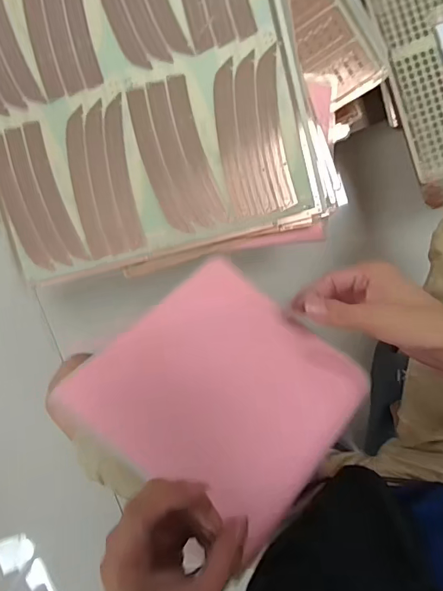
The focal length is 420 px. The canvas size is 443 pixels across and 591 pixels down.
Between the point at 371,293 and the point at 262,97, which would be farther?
the point at 262,97

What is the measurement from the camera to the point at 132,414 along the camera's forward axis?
38.0 centimetres

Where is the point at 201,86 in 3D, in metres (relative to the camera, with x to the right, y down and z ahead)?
(-0.020, -0.211, 0.428)

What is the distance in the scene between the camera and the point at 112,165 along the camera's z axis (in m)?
0.45

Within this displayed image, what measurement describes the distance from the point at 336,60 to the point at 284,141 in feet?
0.47

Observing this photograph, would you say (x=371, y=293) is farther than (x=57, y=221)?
No

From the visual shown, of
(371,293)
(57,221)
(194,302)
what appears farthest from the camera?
(57,221)

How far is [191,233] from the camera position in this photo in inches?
17.67

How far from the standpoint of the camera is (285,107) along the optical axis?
1.388 feet

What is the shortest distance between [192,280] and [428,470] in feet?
1.09

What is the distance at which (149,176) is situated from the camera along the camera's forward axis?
0.45 m

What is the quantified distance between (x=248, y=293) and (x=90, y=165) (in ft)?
0.71

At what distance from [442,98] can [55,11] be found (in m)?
0.45

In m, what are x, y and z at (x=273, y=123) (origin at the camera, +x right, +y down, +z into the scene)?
(0.052, -0.173, 0.426)

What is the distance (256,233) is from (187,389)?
0.17 m

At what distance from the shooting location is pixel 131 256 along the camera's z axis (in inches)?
18.31

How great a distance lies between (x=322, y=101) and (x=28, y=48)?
31.9 cm

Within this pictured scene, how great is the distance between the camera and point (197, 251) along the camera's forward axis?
478 millimetres

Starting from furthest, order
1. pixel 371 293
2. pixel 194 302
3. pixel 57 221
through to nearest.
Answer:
pixel 57 221
pixel 194 302
pixel 371 293

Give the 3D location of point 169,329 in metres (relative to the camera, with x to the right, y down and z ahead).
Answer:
(-0.050, 0.033, 0.405)

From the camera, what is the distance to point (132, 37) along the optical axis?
43.1 centimetres

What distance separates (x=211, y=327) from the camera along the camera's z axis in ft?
1.36

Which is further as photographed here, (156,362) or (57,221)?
(57,221)
